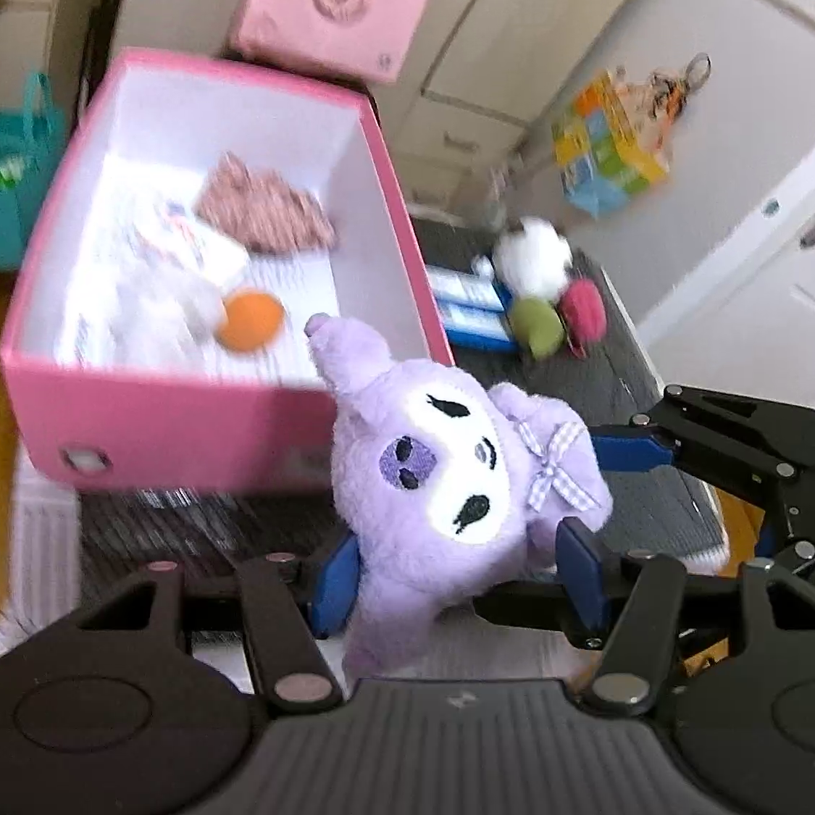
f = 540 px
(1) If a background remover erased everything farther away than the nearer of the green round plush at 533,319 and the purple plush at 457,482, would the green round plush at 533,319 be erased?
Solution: Yes
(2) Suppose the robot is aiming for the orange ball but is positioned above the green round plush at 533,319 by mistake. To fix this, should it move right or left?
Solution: Left
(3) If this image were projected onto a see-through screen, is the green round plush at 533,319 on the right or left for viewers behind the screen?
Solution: Left
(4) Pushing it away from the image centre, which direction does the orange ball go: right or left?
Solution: Left
